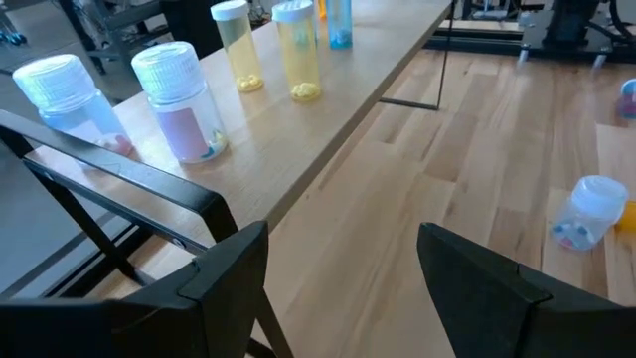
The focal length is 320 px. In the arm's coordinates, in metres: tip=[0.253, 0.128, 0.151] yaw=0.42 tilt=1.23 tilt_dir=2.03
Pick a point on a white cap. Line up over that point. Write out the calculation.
White cap: at (166, 66)
Going straight down, the gripper lands: below the picture
Offset right in the picture ~ -0.085 m
Offset up in the picture ~ 0.092 m
Picture right, in the arm's axes = (cos(yaw), sin(yaw)) = (cos(0.42), sin(0.42)) = (0.913, 0.408)
Picture up, in the arm's axes = (-sin(yaw), cos(yaw)) = (-0.408, 0.913)
Move = offset right * picture right + offset up * picture up = -0.085 * (0.913, 0.408) + 0.092 * (-0.408, 0.913) = (-0.115, 0.049) m
Target = tip + move = (0.253, 0.128) + (-0.115, 0.049) = (0.138, 0.177) m
Length of the move = sqrt((-0.115)**2 + 0.049**2) = 0.125 m
Already lined up (within 0.02 m)? 0.125 >= 0.02, so no
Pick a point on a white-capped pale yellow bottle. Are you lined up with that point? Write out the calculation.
White-capped pale yellow bottle: at (290, 18)
Going straight down, the gripper lands: below the picture
Offset right in the picture ~ -0.024 m
Offset up in the picture ~ 0.148 m
Picture right, in the arm's axes = (cos(yaw), sin(yaw)) = (cos(0.42), sin(0.42)) = (0.913, 0.408)
Picture up, in the arm's axes = (-sin(yaw), cos(yaw)) = (-0.408, 0.913)
Move = offset right * picture right + offset up * picture up = -0.024 * (0.913, 0.408) + 0.148 * (-0.408, 0.913) = (-0.082, 0.125) m
Target = tip + move = (0.253, 0.128) + (-0.082, 0.125) = (0.171, 0.253) m
Length of the move = sqrt((-0.082)**2 + 0.125**2) = 0.149 m
Lined up (within 0.02 m)? 0.149 >= 0.02, so no
